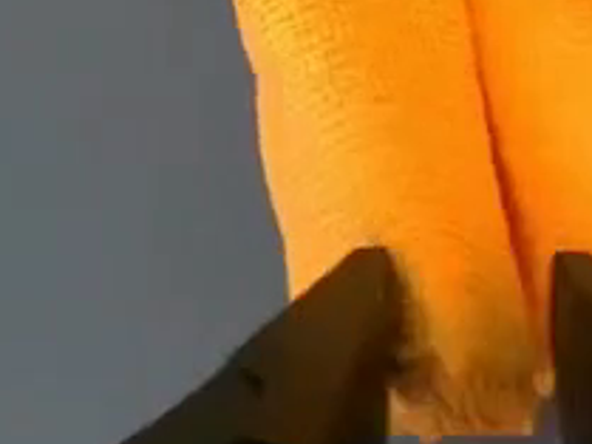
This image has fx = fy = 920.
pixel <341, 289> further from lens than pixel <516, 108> No.
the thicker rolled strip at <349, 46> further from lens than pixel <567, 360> Yes.
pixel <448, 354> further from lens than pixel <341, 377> Yes.
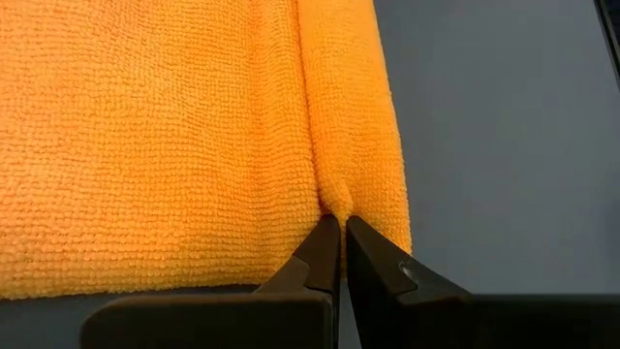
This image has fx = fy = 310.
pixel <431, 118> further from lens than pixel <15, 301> Yes.
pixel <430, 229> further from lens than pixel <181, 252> Yes.
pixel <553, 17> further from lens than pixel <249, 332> Yes.
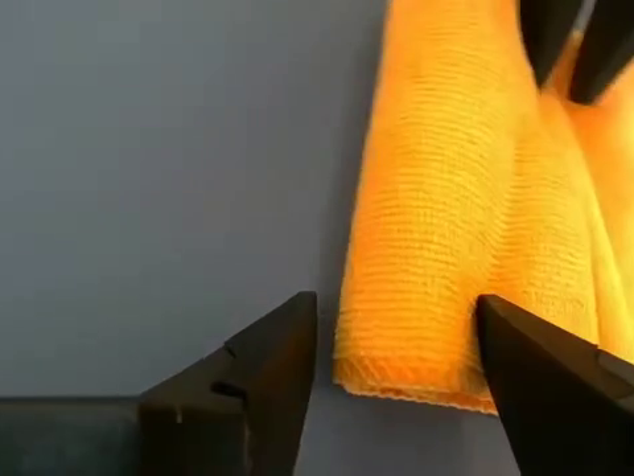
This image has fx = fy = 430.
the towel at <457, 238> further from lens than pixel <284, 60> No.
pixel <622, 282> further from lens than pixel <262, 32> No.
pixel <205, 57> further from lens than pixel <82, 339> Yes.
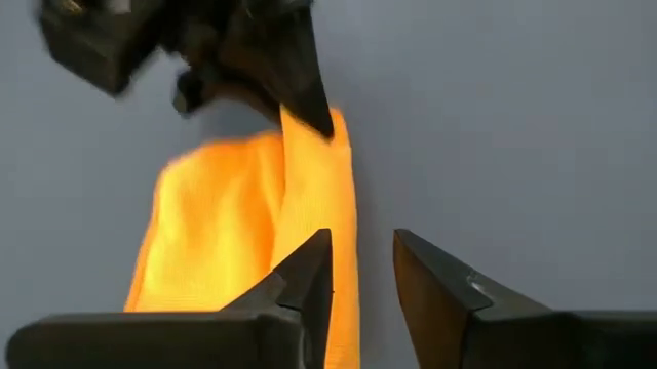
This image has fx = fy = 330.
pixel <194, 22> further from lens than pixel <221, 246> No.
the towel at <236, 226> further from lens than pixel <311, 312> Yes.
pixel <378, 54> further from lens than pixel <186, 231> Yes.
